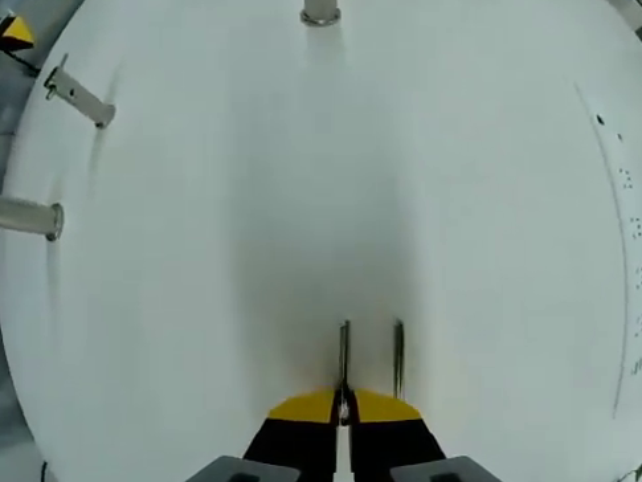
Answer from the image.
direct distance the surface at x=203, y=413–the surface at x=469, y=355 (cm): 13.9
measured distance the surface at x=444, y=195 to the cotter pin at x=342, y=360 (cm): 9.2
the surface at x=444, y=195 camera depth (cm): 12.6
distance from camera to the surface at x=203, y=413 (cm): 11.6
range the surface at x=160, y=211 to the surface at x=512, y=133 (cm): 20.1
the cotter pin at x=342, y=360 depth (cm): 11.8
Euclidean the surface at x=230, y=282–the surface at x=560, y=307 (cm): 18.2
